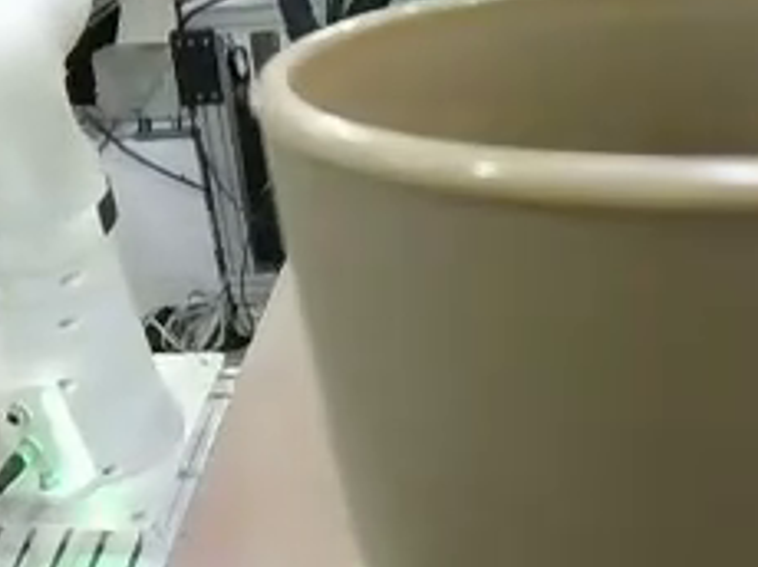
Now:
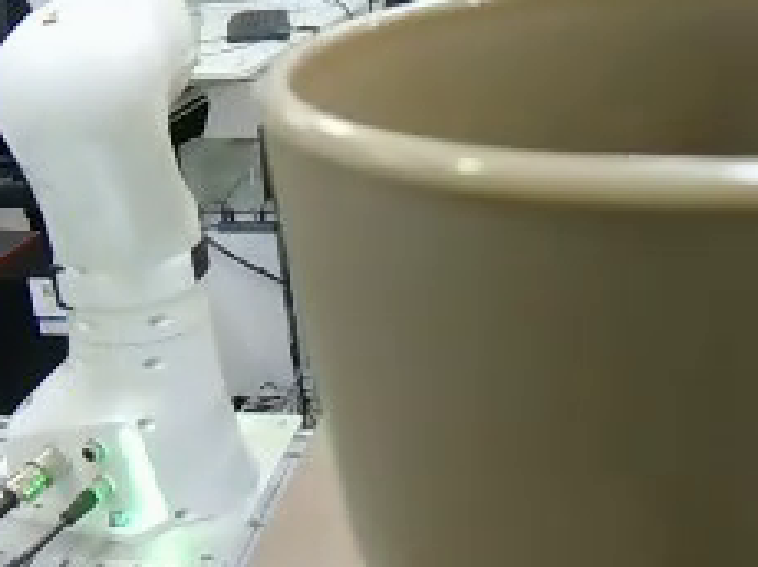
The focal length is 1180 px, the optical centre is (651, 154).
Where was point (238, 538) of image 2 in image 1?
[169, 491]
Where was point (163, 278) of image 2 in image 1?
[70, 237]
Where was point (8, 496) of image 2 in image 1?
out of view
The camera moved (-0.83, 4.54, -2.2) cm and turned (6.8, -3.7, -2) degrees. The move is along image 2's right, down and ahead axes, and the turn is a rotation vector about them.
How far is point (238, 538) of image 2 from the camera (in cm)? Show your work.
In image 1: (169, 491)
Lens distortion: too large to triangulate
Estimated depth ≈ 80.5 cm
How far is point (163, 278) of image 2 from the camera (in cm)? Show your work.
In image 1: (70, 237)
Lens distortion: too large to triangulate
Estimated depth ≈ 78.0 cm
